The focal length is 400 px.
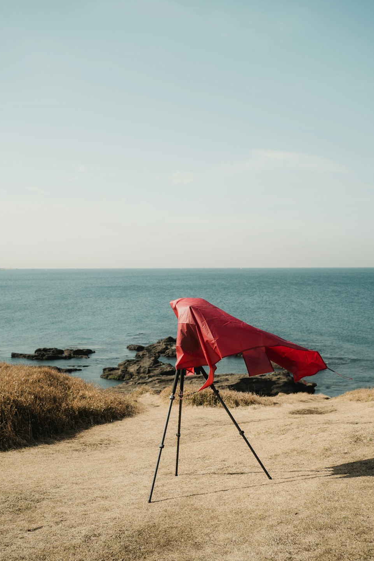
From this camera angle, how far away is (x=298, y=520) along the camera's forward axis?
19.3ft

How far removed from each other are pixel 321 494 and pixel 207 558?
7.80ft

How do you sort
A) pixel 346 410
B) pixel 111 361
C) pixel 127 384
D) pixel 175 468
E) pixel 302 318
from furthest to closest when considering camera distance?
1. pixel 302 318
2. pixel 111 361
3. pixel 127 384
4. pixel 346 410
5. pixel 175 468

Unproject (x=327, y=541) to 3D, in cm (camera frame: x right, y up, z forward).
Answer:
(188, -349, 535)

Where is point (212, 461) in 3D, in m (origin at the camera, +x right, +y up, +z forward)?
(0.60, -4.30, 9.48)

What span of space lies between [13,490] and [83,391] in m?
7.52

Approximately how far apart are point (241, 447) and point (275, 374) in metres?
16.4

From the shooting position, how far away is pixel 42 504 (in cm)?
718

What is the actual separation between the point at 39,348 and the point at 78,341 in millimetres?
7450

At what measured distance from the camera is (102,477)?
8769 mm

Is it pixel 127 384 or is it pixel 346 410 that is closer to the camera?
pixel 346 410

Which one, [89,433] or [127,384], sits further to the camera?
[127,384]

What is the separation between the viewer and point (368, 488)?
22.1 feet

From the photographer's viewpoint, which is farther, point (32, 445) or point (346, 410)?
point (346, 410)

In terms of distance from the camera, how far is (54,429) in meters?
12.8

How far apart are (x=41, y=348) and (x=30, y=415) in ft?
92.5

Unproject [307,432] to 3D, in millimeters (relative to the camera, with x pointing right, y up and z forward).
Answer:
(3194, -4033, 10533)

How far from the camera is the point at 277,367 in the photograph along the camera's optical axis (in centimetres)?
3081

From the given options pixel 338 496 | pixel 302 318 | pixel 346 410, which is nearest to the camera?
pixel 338 496

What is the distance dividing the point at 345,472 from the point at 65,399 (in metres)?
9.77

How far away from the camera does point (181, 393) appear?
813 cm

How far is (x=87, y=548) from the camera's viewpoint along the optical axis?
221 inches

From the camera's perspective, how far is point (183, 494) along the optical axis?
292 inches
